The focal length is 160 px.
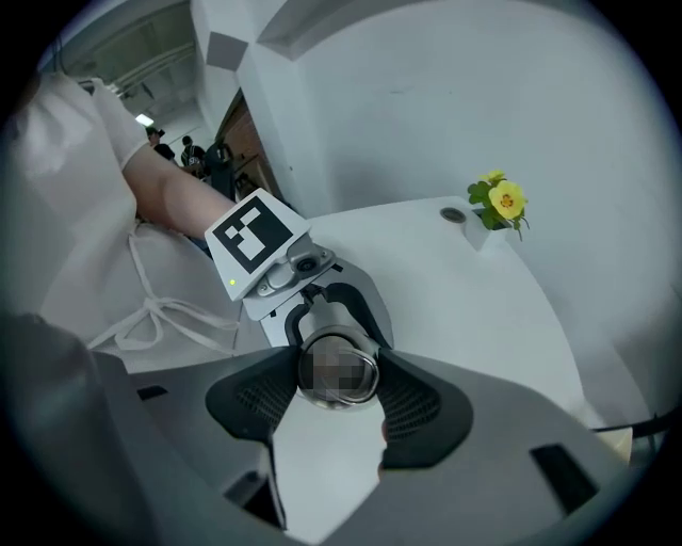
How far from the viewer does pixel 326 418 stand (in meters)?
0.17

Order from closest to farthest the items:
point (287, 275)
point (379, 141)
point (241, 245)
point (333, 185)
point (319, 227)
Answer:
1. point (241, 245)
2. point (287, 275)
3. point (319, 227)
4. point (379, 141)
5. point (333, 185)

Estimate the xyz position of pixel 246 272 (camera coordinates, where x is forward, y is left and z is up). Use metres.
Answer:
(0.125, 0.080, 0.000)

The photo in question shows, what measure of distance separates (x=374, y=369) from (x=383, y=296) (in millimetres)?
193

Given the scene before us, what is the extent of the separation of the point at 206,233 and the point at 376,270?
271 millimetres

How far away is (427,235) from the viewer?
341 millimetres

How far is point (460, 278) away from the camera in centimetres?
26.2

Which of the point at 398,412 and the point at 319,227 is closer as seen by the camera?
the point at 398,412

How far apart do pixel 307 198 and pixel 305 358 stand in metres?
1.13

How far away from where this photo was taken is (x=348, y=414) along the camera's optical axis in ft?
0.57

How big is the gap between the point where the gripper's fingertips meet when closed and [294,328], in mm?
65

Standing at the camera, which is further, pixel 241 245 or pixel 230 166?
pixel 230 166

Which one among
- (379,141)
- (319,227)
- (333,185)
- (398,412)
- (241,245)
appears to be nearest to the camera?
(398,412)

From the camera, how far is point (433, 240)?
12.95 inches

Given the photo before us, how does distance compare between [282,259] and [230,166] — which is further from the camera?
[230,166]

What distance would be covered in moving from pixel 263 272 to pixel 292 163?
3.287ft

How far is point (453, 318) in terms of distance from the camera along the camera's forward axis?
0.23 m

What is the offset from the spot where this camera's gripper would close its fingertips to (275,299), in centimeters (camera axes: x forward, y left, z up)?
(4.5, 5.9, 2.6)

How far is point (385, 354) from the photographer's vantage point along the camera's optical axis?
0.09m

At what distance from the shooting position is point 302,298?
15.8 cm

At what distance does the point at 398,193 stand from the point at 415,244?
1.477ft

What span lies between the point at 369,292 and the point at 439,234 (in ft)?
0.94

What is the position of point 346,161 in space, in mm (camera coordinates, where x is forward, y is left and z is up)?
(760, -28, 590)

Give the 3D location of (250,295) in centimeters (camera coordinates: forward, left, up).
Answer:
(15.0, 9.2, -2.4)

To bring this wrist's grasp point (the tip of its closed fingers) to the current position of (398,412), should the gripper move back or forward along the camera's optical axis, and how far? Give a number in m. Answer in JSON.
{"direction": "back", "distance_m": 0.041}

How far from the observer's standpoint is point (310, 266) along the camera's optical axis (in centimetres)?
14.9

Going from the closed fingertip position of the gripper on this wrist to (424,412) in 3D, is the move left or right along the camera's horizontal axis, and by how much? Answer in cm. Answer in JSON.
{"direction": "right", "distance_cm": 3.9}
